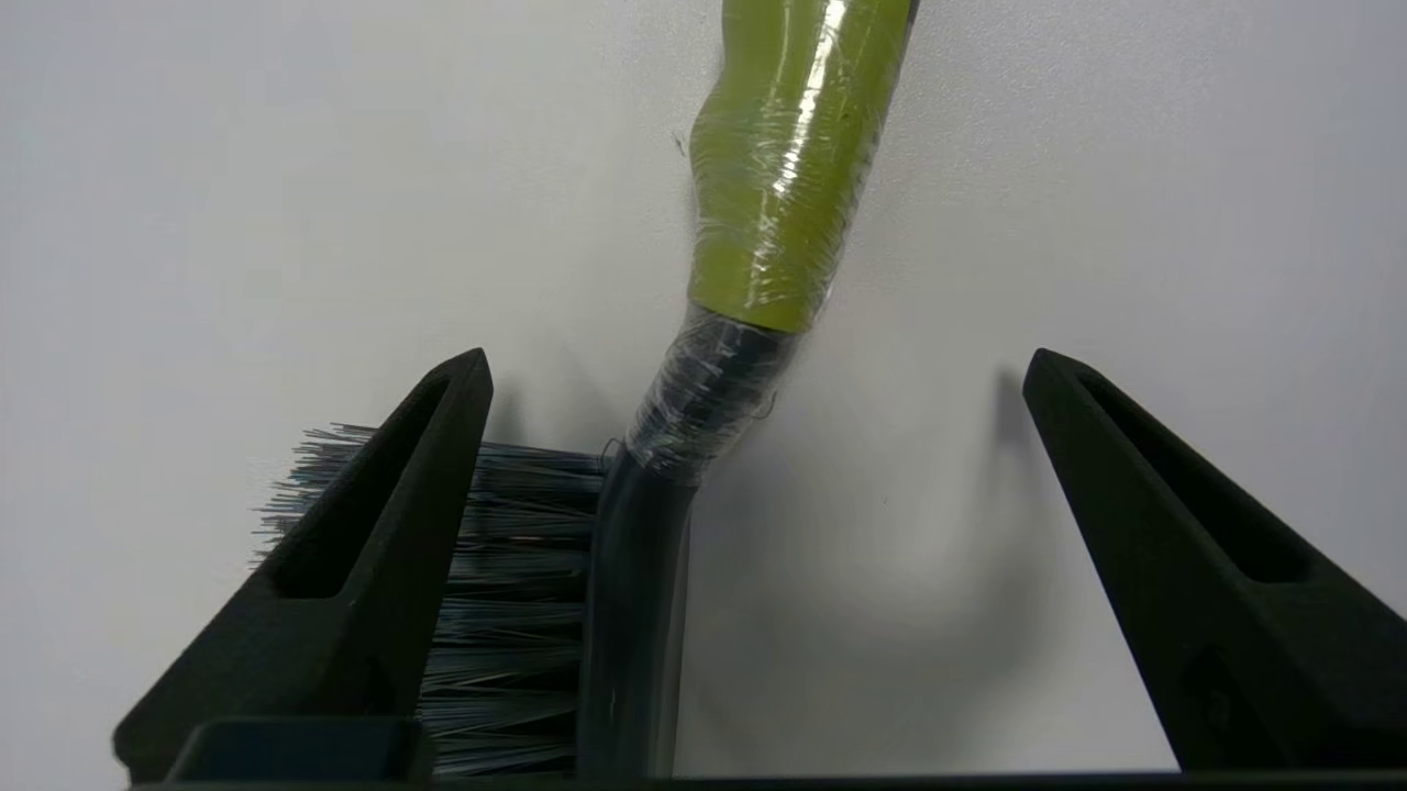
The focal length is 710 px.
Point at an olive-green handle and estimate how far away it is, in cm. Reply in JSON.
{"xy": [788, 122], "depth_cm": 10.4}
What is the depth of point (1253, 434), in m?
0.14
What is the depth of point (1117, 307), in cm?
13.3
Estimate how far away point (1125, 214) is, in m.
0.13
